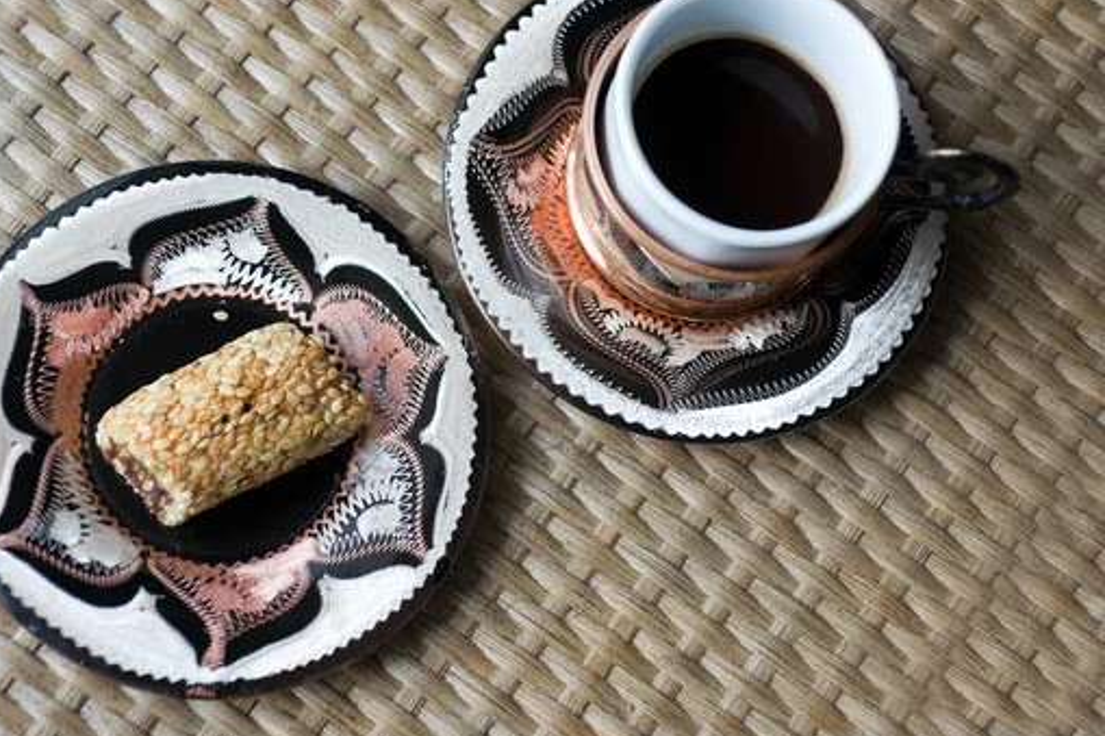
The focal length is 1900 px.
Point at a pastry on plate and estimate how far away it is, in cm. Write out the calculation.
Pixel: (231, 422)
Endpoints: (113, 467), (346, 376)
Apparent size = √((346 - 113)² + (467 - 376)²) = 250 px
True size ≈ 5.2 cm
Distance = focal length · true size / apparent size = 1900 · 5.2 / 250 = 39.5 cm
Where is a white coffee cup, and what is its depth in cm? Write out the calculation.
Pixel: (841, 81)
Endpoints: (611, 81), (1014, 176)
Apparent size = √((1014 - 611)² + (176 - 81)²) = 414 px
True size ≈ 8.1 cm
Distance = focal length · true size / apparent size = 1900 · 8.1 / 414 = 37.2 cm
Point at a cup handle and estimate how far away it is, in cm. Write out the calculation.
Pixel: (954, 179)
Endpoints: (888, 176), (1017, 179)
Apparent size = √((1017 - 888)² + (179 - 176)²) = 129 px
True size ≈ 2.6 cm
Distance = focal length · true size / apparent size = 1900 · 2.6 / 129 = 38.3 cm
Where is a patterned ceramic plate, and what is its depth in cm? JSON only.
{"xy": [153, 324], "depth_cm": 41.2}
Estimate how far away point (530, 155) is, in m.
0.41
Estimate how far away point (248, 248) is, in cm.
41.2
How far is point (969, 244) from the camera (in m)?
0.43
